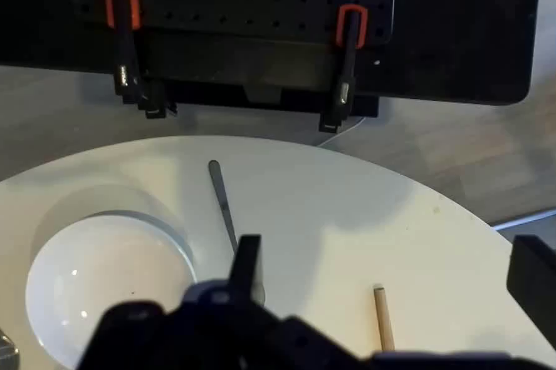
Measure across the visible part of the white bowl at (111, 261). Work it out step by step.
Real size ~ 18.0 cm
Edges: (29, 322), (173, 235)
Size in the image = sqrt((173 - 29)**2 + (322 - 235)**2) = 168 px
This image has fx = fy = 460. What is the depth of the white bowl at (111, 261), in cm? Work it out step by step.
Distance from the camera = focal length * real size / size in the image = 460 * 18.0 / 168 = 49.3 cm
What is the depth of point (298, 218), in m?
0.553
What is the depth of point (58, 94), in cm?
126.0
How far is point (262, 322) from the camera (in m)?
0.099
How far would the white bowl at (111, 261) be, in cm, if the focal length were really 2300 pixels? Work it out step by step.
Distance from the camera = focal length * real size / size in the image = 2300 * 18.0 / 168 = 246.4 cm
